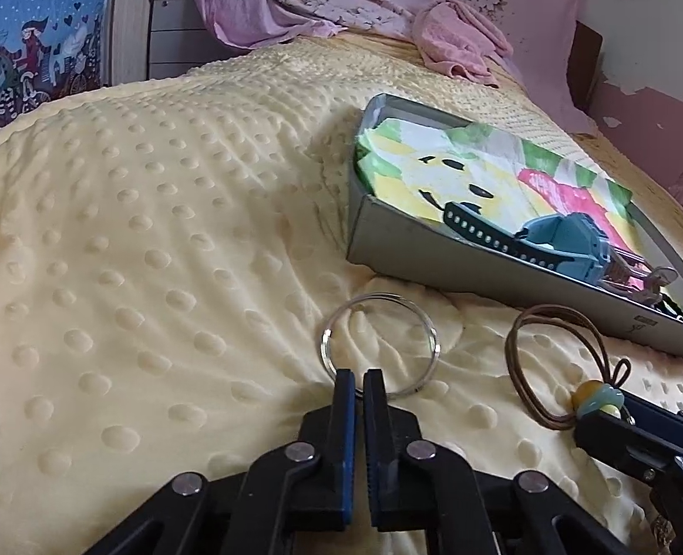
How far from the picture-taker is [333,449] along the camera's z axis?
0.08 meters

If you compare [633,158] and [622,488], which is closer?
[622,488]

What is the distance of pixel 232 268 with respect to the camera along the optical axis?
0.467 ft

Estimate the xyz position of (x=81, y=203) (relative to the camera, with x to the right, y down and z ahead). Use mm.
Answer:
(-125, -36, 138)

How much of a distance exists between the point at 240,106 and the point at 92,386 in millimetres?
253

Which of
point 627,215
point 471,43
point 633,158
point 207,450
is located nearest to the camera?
point 207,450

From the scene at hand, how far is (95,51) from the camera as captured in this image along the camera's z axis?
686 millimetres

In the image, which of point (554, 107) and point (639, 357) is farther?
point (554, 107)

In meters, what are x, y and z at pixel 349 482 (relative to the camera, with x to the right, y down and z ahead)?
(0.001, 0.045, 0.070)

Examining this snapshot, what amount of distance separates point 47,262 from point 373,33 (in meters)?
1.20

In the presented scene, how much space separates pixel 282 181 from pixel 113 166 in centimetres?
9.8

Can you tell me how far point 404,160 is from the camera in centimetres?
28.1

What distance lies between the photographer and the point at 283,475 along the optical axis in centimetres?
6.7

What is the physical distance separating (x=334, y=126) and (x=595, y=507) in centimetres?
30.4

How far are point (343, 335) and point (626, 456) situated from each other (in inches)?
4.73

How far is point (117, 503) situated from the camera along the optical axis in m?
0.06

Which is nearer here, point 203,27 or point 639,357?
point 639,357

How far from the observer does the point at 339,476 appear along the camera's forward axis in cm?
7.1

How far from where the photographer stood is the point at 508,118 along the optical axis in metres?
0.64

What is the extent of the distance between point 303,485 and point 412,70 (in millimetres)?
947

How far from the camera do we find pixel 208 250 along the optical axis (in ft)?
0.47

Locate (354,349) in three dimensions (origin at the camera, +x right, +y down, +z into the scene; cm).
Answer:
(0.5, 2.6, 13.2)

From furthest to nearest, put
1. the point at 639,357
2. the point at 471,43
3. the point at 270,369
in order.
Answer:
1. the point at 471,43
2. the point at 639,357
3. the point at 270,369
